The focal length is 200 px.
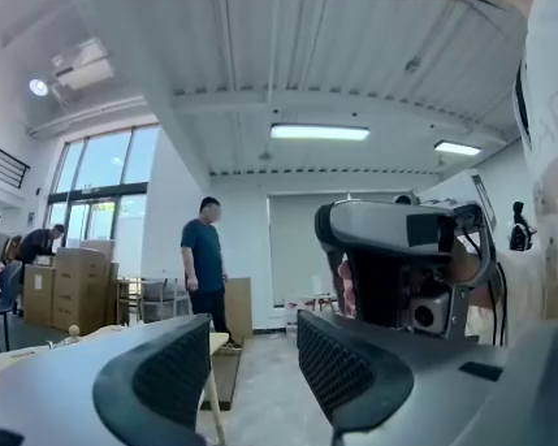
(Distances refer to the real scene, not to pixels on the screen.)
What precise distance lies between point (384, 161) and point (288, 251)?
261.7 centimetres

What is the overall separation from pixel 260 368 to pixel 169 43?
11.171ft

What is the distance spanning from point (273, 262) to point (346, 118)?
2620 mm

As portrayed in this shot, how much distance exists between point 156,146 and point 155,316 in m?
3.424

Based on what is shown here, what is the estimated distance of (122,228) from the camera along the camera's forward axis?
10.980ft

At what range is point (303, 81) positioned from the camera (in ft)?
5.938

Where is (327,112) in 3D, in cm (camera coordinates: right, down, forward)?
(59.8, -129.7, 214.6)

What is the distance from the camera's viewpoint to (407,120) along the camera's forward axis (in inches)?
89.29

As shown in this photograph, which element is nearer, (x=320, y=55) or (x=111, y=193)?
(x=320, y=55)

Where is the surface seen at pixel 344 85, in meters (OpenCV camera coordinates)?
(0.762, -1.507, 1.894)

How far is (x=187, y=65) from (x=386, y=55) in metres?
1.949

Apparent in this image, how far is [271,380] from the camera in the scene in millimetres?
1716

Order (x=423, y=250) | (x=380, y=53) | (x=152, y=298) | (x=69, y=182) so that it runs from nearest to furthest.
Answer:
1. (x=423, y=250)
2. (x=380, y=53)
3. (x=152, y=298)
4. (x=69, y=182)

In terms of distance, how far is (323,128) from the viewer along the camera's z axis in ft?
6.936

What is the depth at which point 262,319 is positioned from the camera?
328.6cm

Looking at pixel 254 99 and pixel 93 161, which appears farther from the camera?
pixel 93 161

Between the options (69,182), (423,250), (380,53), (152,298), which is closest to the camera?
(423,250)

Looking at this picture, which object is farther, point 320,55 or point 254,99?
point 254,99

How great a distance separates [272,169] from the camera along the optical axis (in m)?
3.714

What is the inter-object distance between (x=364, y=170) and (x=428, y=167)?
1.606 m

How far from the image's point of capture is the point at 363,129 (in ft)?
7.214

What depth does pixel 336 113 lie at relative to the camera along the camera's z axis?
233.7cm

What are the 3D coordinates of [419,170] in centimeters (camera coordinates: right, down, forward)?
(333.1, -117.9, 416.0)
